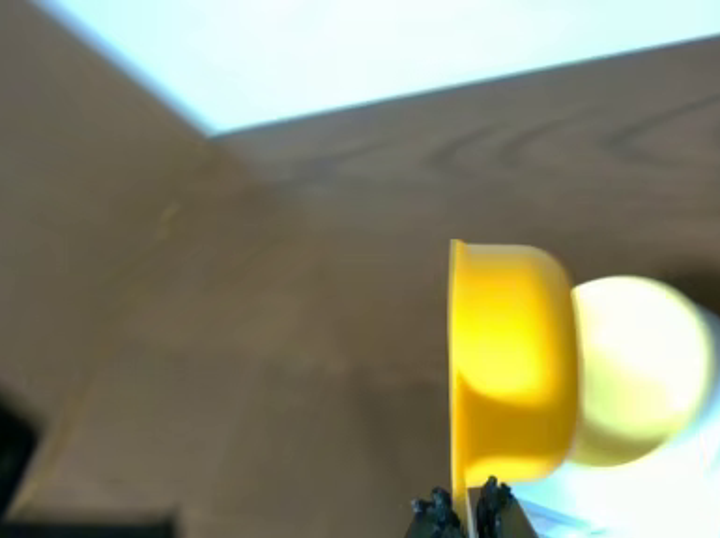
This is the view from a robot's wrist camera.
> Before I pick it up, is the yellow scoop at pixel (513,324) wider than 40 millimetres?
No
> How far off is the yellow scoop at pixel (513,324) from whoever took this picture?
It's roughly 10.7 centimetres from the lens.
